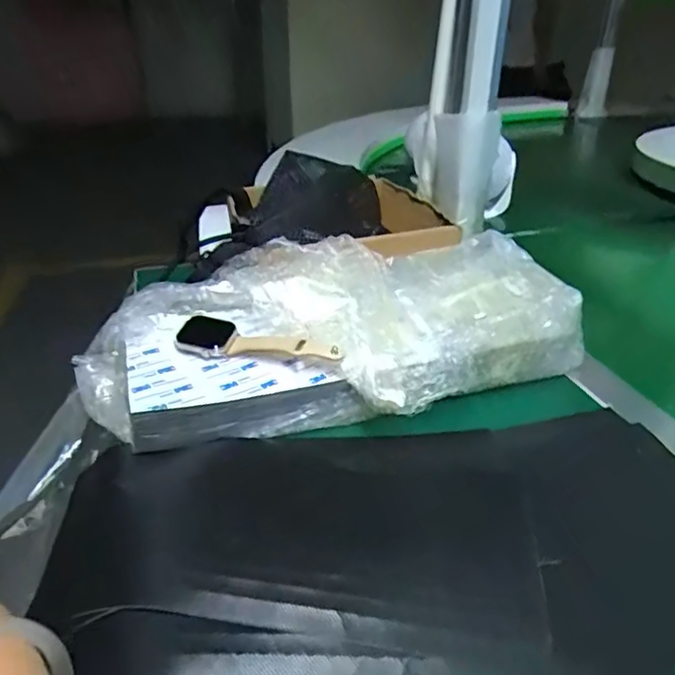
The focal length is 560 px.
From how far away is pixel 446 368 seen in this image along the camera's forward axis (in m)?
0.400

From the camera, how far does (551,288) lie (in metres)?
0.445

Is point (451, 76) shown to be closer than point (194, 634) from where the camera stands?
No

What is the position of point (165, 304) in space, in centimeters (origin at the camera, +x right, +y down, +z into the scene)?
(-13.8, -2.7, 45.4)

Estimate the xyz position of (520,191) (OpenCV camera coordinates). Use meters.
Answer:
(0.628, -0.502, 1.936)

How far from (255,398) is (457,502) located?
0.148 meters

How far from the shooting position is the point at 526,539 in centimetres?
31.3

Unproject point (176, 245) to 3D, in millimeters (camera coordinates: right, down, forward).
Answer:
(-223, -127, 779)

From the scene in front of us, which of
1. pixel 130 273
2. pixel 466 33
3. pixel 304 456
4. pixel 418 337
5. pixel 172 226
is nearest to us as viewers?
pixel 304 456

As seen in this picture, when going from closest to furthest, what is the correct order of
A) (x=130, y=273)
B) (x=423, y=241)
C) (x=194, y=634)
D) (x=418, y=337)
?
1. (x=194, y=634)
2. (x=418, y=337)
3. (x=423, y=241)
4. (x=130, y=273)

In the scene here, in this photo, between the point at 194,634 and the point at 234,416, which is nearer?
the point at 194,634

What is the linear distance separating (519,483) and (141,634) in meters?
0.224

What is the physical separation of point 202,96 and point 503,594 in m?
0.354

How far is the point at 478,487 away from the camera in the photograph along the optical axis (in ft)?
1.141

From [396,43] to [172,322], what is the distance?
963 millimetres

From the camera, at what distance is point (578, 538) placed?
12.30 inches

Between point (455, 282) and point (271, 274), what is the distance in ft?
0.526

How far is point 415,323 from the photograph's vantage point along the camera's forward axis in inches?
17.73

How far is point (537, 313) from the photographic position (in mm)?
423

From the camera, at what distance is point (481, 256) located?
50.6cm

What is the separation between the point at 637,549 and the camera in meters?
0.309

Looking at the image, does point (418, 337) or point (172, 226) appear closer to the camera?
point (418, 337)

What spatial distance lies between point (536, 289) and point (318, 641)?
308mm
